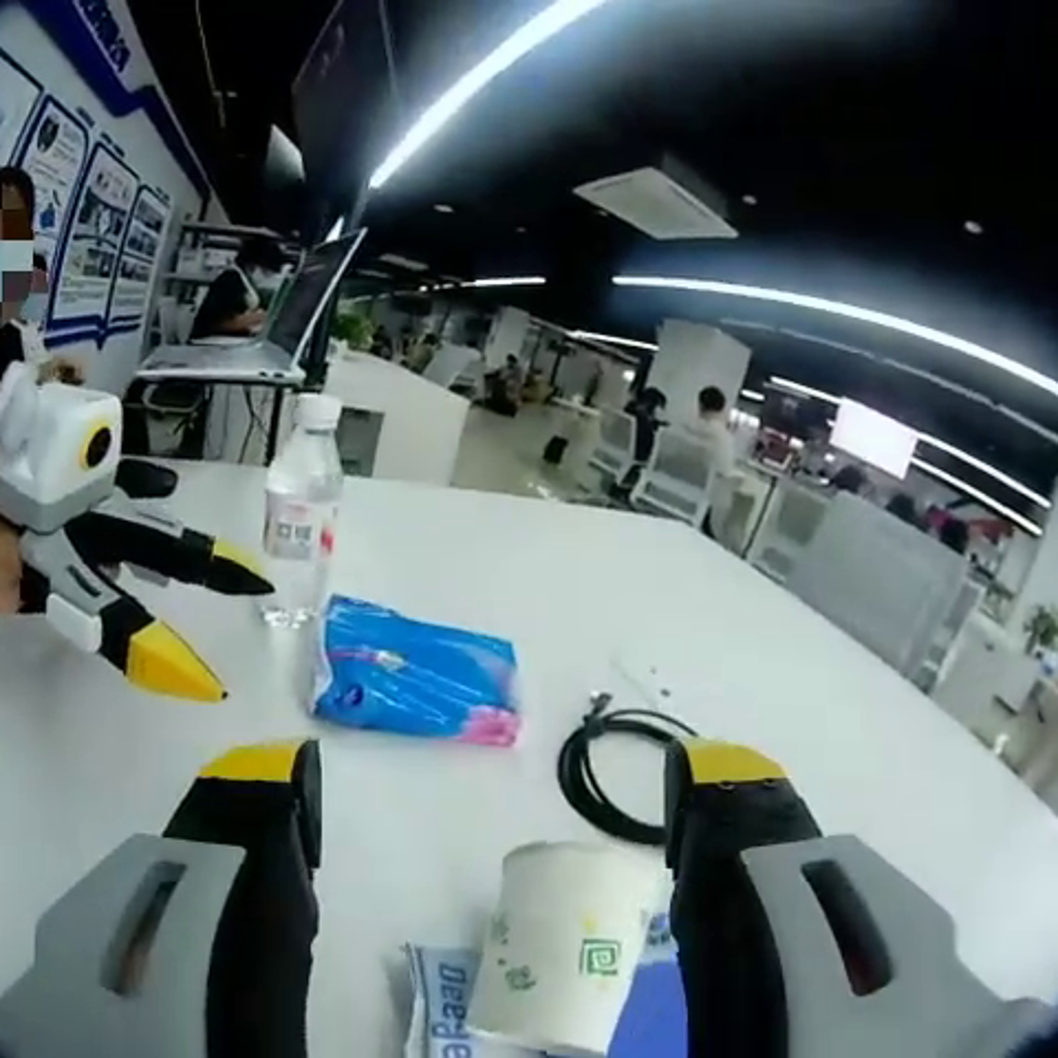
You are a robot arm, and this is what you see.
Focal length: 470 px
(1) left or right: which way must the bottle shift to be centred horizontally in the frame?
a) left
b) right
Solution: b)
(2) Which way, up or down in the image, would the blue plastic packet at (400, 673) have to slide to end up at the bottle?
a) down
b) up
Solution: b)
